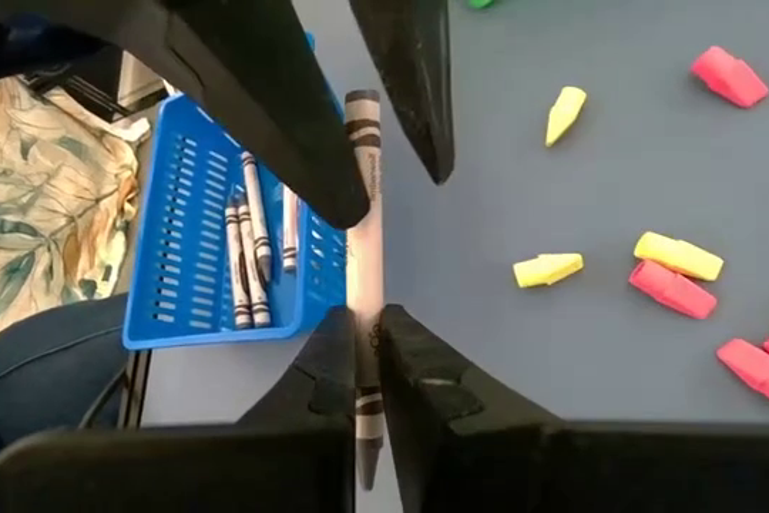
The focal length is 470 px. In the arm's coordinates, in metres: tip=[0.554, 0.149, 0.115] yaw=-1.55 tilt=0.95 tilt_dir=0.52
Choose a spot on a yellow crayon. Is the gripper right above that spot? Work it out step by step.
Yellow crayon: pixel (679, 255)
Going straight down, the gripper lands at: (494, 392)
Gap right in the picture ~ 0.073 m
Gap up in the picture ~ 0.038 m
Picture right, in the arm's axes = (cos(yaw), sin(yaw)) = (cos(-1.55), sin(-1.55)) = (0.021, -1.000)
Picture up, in the arm's axes = (-sin(yaw), cos(yaw)) = (1.000, 0.021)
Move = gap right * picture right + gap up * picture up = 0.073 * (0.021, -1.000) + 0.038 * (1.000, 0.021) = (0.040, -0.072) m
Goal = tip + move = (0.554, 0.149) + (0.040, -0.072) = (0.594, 0.077) m
Distance to move = sqrt(0.040**2 + (-0.072)**2) = 0.082 m
Lined up (within 0.02 m)? 0.082 >= 0.02, so no
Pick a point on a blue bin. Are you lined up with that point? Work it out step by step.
Blue bin: pixel (178, 301)
Going straight down, the gripper lands at: (494, 392)
Gap right in the picture ~ -0.155 m
Gap up in the picture ~ 0.057 m
Picture right, in the arm's axes = (cos(yaw), sin(yaw)) = (cos(-1.55), sin(-1.55)) = (0.021, -1.000)
Picture up, in the arm's axes = (-sin(yaw), cos(yaw)) = (1.000, 0.021)
Move = gap right * picture right + gap up * picture up = -0.155 * (0.021, -1.000) + 0.057 * (1.000, 0.021) = (0.054, 0.156) m
Goal = tip + move = (0.554, 0.149) + (0.054, 0.156) = (0.608, 0.305) m
Distance to move = sqrt(0.054**2 + 0.156**2) = 0.165 m
Lined up (within 0.02 m)? 0.165 >= 0.02, so no
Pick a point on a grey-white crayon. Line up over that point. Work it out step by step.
Grey-white crayon: pixel (255, 215)
Going straight down, the gripper lands at: (494, 392)
Gap right in the picture ~ -0.118 m
Gap up in the picture ~ 0.109 m
Picture right, in the arm's axes = (cos(yaw), sin(yaw)) = (cos(-1.55), sin(-1.55)) = (0.021, -1.000)
Picture up, in the arm's axes = (-sin(yaw), cos(yaw)) = (1.000, 0.021)
Move = gap right * picture right + gap up * picture up = -0.118 * (0.021, -1.000) + 0.109 * (1.000, 0.021) = (0.107, 0.120) m
Goal = tip + move = (0.554, 0.149) + (0.107, 0.120) = (0.661, 0.269) m
Distance to move = sqrt(0.107**2 + 0.120**2) = 0.161 m
Already lined up (within 0.02 m)? 0.161 >= 0.02, so no
